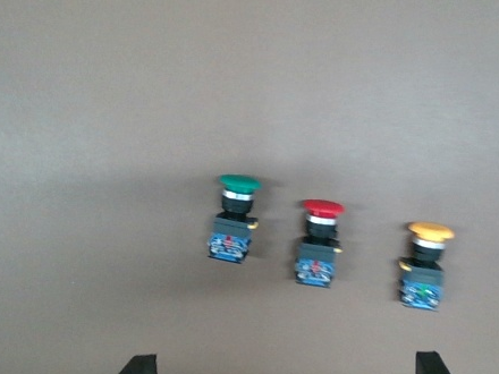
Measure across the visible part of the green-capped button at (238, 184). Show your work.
Actual span ≈ 3.3 cm
Opposite edges: (223, 184), (260, 184)
Span in pixels = 260 − 223 = 37 px
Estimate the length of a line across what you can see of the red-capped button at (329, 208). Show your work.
Actual span ≈ 3.8 cm
Opposite edges: (302, 205), (344, 211)
Span in pixels = √((344 − 302)² + (211 − 205)²) = 42 px
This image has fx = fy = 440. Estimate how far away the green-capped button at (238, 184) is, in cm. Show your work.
Depth = focal length × actual span ÷ span in pixels = 440 × 3.3 ÷ 37 = 39.2 cm
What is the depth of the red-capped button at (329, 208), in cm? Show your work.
Depth = focal length × actual span ÷ span in pixels = 440 × 3.8 ÷ 42 = 39.8 cm
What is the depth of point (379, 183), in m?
0.42
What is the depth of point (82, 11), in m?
0.41
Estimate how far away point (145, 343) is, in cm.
44.1
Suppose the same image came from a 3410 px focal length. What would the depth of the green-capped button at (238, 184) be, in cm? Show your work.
Depth = focal length × actual span ÷ span in pixels = 3410 × 3.3 ÷ 37 = 304.1 cm
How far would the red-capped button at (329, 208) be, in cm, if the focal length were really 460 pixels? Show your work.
Depth = focal length × actual span ÷ span in pixels = 460 × 3.8 ÷ 42 = 41.6 cm
